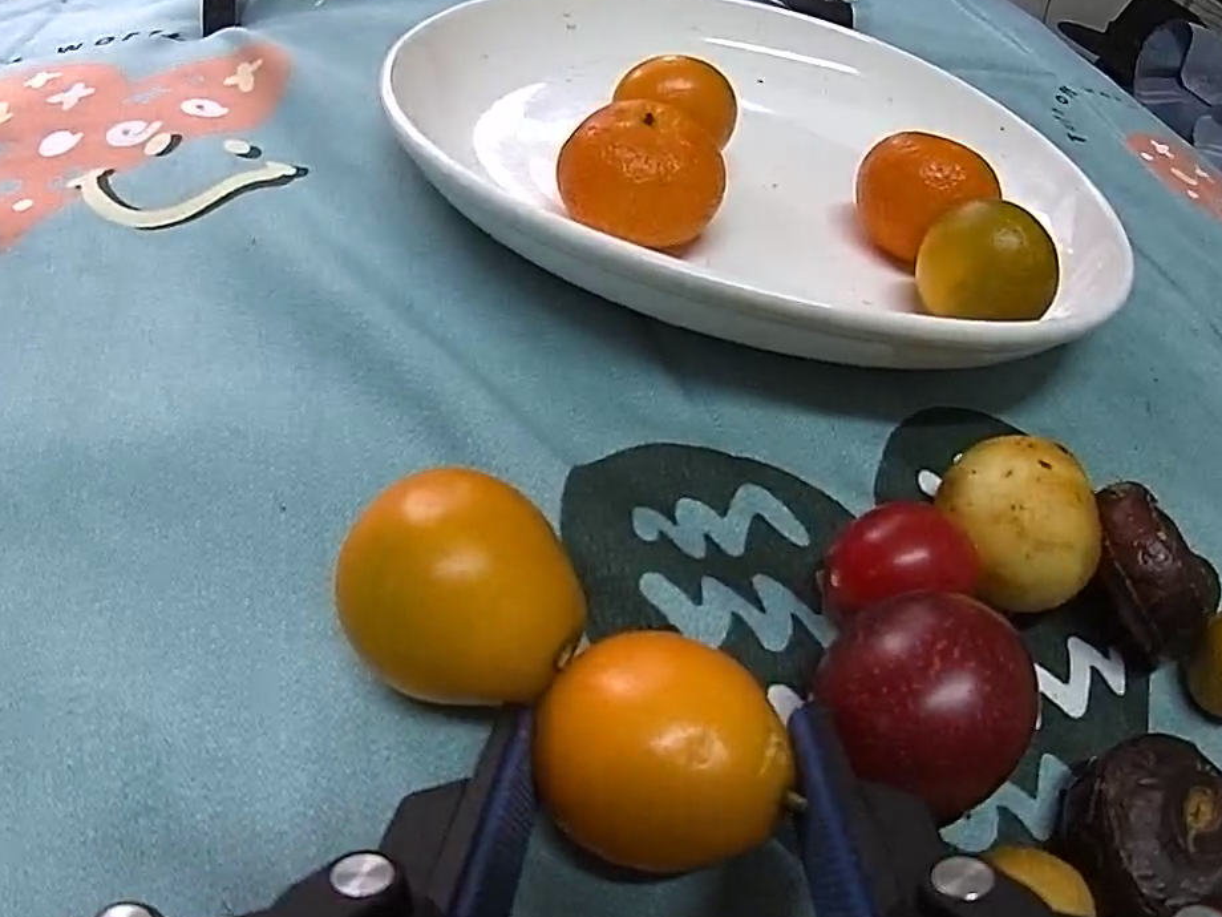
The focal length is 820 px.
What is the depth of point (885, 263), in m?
0.24
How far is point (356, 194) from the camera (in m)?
0.22
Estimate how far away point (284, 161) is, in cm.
22.7
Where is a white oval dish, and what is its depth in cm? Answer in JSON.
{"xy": [527, 32], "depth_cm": 28.6}
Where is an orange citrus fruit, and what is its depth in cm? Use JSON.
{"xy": [663, 752], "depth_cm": 10.6}
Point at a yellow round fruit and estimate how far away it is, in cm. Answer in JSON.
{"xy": [1022, 524], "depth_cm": 15.2}
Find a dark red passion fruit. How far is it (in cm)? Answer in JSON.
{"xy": [929, 699], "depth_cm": 11.4}
